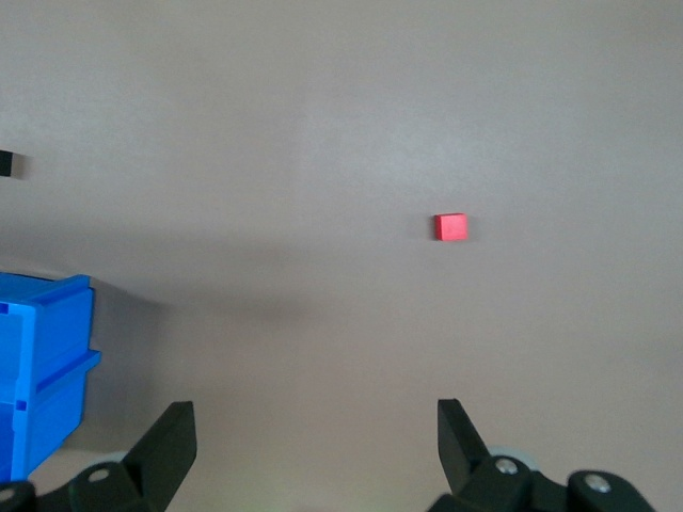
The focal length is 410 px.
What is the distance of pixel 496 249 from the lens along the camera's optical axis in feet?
1.987

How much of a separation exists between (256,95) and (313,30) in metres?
0.117

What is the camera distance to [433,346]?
0.629 m

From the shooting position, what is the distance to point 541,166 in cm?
58.7

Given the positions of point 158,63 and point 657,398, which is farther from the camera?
point 657,398

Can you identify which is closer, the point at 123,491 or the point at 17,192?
the point at 123,491

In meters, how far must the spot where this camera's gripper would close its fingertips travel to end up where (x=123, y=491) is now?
0.079

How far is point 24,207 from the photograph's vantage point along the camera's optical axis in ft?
1.972

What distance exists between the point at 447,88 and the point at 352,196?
0.200m

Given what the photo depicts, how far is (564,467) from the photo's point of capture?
0.658 meters

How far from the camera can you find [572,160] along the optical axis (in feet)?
1.918

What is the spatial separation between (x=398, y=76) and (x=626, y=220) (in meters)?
0.391

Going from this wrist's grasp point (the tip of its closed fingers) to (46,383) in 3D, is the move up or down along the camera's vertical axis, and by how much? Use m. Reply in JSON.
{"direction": "down", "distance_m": 0.099}

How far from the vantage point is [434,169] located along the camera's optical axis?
23.17 inches

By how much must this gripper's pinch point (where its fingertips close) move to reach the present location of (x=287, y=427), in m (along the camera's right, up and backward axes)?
(-0.079, -0.209, -0.487)

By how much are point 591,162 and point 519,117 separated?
0.407ft

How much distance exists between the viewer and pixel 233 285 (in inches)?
24.28

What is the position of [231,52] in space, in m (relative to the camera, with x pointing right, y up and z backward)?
(-0.156, 0.283, -0.566)

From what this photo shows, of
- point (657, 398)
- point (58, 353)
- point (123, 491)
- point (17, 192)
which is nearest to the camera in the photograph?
point (123, 491)

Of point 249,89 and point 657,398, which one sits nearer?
point 249,89

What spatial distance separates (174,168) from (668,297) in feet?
2.476

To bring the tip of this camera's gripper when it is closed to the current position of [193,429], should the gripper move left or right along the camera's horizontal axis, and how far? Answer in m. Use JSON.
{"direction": "left", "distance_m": 0.044}

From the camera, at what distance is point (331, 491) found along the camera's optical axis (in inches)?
26.28

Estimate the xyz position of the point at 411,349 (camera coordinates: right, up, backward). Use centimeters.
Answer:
(10.2, -14.0, -63.0)

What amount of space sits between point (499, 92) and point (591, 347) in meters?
0.405

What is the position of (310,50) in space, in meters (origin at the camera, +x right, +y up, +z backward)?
(-0.047, 0.285, -0.565)

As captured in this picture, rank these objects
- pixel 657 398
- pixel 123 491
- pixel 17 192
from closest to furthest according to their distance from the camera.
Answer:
pixel 123 491 < pixel 17 192 < pixel 657 398
